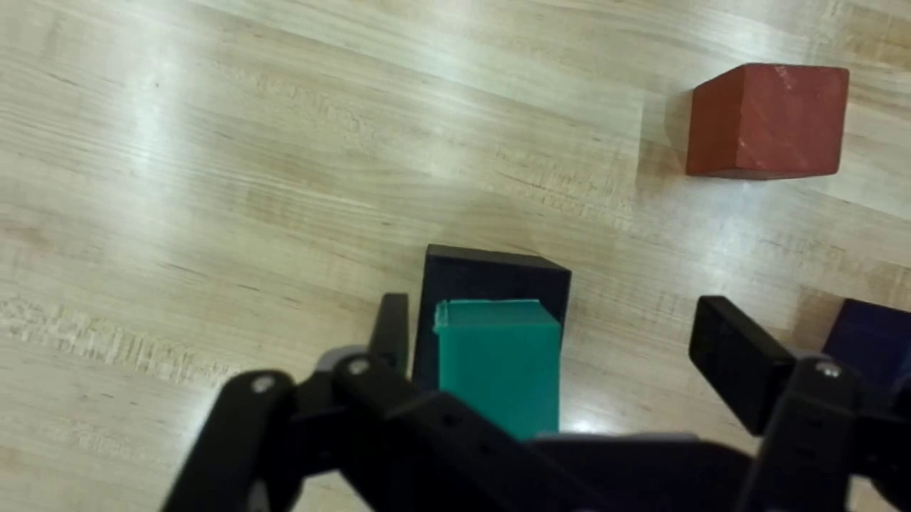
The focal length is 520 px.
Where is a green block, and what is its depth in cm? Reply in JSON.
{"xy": [498, 335], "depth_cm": 19.0}
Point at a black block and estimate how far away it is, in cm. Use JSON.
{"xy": [472, 274], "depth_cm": 23.4}
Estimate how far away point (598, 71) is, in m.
0.294
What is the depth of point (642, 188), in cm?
30.0
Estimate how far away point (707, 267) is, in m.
0.304
